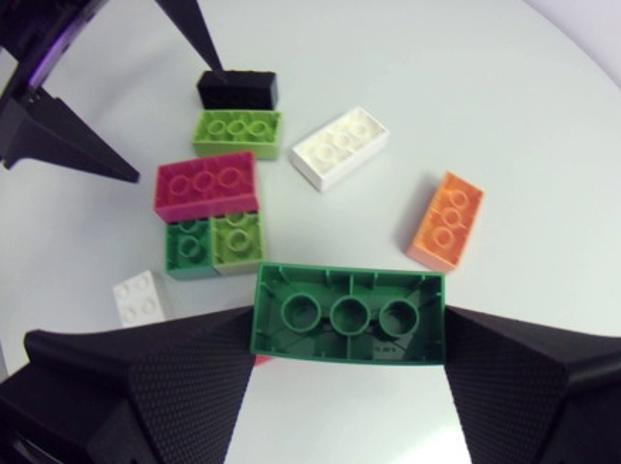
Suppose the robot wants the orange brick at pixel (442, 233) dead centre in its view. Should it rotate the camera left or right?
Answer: right
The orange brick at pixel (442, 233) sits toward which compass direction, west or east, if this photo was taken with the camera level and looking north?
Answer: east
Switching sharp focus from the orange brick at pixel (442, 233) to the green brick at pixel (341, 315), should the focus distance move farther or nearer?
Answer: nearer
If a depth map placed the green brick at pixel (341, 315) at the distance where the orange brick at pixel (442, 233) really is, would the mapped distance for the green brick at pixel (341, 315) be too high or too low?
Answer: too high
